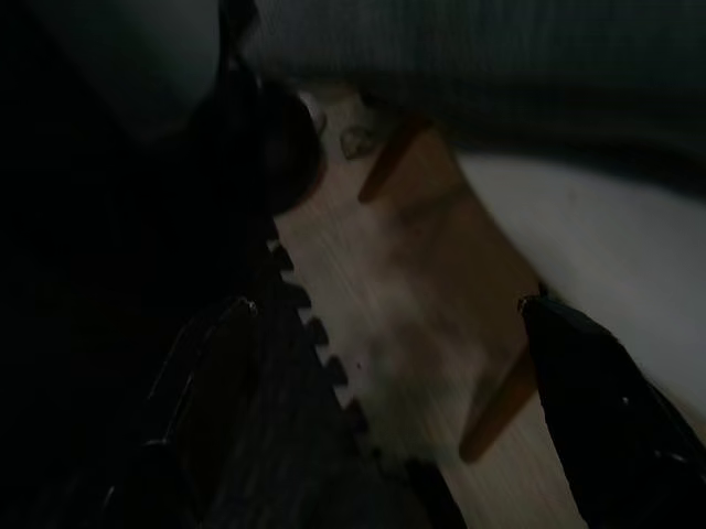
**the spot at (361, 129) further than 200 centimetres from cam
Write 1 for yes and 0 for no.**
0

**What depth would a depth sensor at the camera report for the spot at (457, 43)? Roughly is fine.**
It's 13 centimetres away.

**Quick one: the spot at (456, 366) or the spot at (173, 432), which is farther out from the camera?**
The farther one is the spot at (456, 366).

